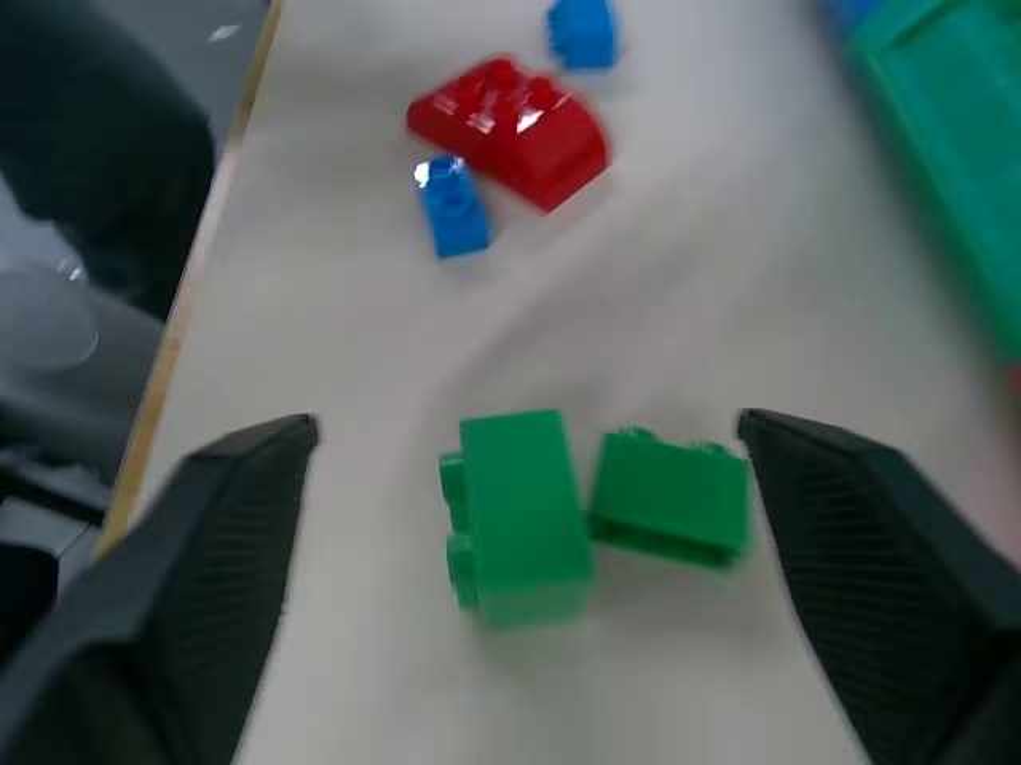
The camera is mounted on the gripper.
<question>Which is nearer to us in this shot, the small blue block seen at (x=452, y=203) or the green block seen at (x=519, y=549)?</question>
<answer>the green block</answer>
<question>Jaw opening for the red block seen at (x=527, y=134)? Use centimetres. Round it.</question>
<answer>3 cm</answer>
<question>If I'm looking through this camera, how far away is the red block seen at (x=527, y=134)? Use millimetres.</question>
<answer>185 mm</answer>
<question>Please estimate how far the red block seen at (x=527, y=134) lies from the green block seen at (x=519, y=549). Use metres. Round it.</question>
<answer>0.13 m</answer>
